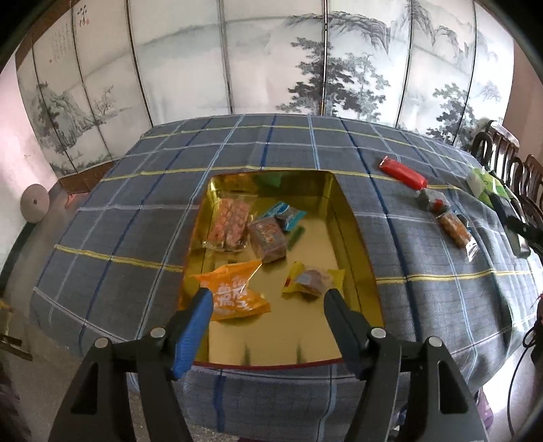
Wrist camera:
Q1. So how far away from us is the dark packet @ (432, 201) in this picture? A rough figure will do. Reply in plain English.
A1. In camera coordinates, the dark packet @ (432, 201) has a depth of 28 centimeters.

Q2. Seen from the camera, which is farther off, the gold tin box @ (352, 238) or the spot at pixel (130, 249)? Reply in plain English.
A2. When the gold tin box @ (352, 238) and the spot at pixel (130, 249) are compared by camera distance, the farther is the spot at pixel (130, 249).

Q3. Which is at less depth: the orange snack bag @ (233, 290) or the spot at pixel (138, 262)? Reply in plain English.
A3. Of the orange snack bag @ (233, 290) and the spot at pixel (138, 262), the one in front from the camera's view is the orange snack bag @ (233, 290).

